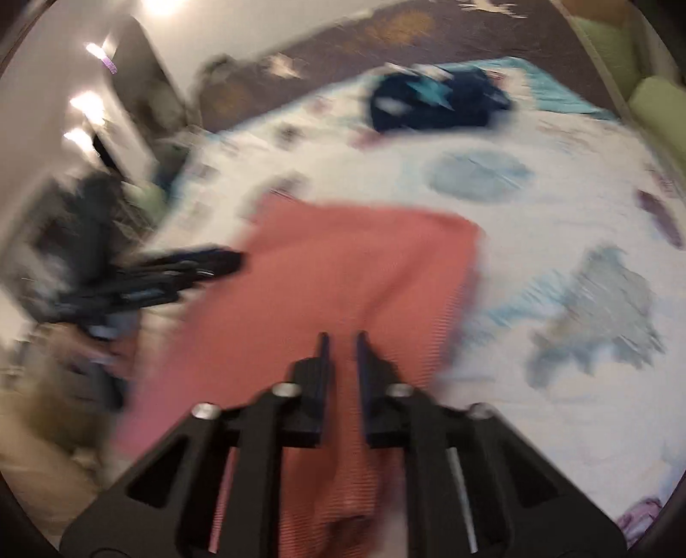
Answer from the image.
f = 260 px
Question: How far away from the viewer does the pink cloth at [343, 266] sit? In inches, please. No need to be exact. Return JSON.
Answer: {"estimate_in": 7}

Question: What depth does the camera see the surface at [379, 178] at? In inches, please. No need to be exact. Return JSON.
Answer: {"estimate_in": 11}

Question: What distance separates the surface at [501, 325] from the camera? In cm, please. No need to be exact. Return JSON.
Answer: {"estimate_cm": 13}

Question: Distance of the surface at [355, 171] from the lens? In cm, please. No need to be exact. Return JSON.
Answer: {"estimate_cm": 32}

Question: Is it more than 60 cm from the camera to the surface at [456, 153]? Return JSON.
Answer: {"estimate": false}

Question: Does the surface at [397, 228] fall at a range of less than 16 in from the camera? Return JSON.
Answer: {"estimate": true}

